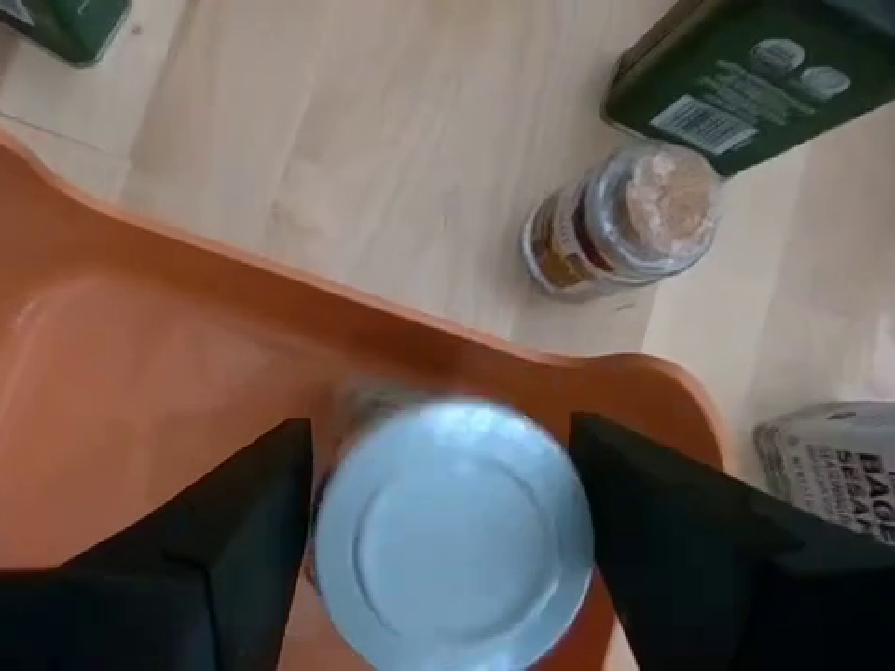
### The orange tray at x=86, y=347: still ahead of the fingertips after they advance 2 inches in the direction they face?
Yes

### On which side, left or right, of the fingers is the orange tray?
Left

